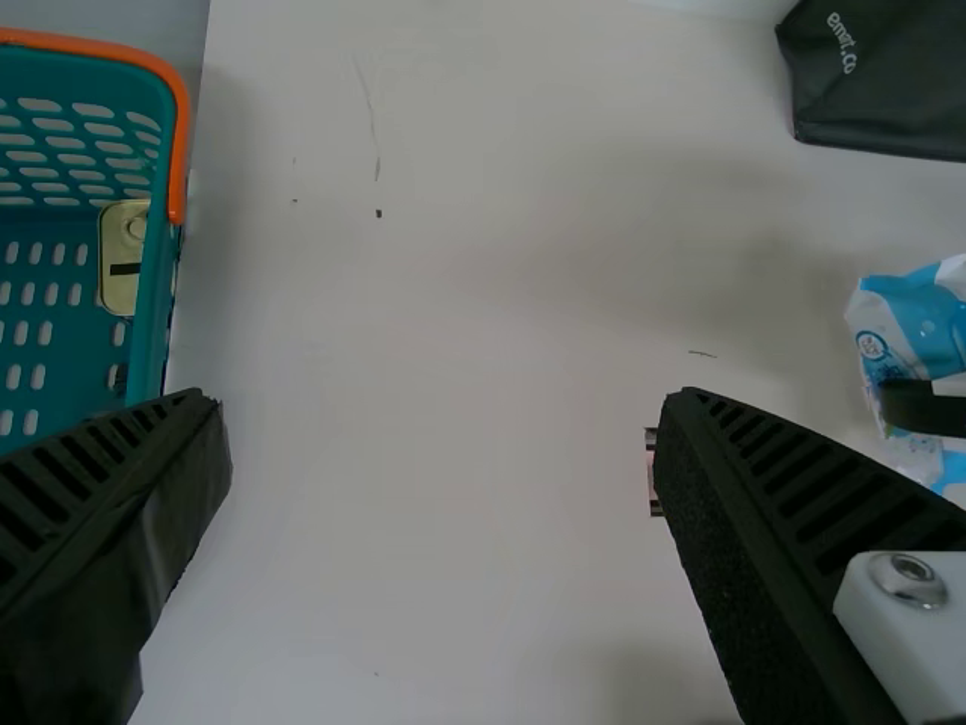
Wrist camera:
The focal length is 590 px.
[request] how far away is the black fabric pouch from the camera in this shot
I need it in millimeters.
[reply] 451 mm
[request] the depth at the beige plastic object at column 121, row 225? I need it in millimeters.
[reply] 475 mm
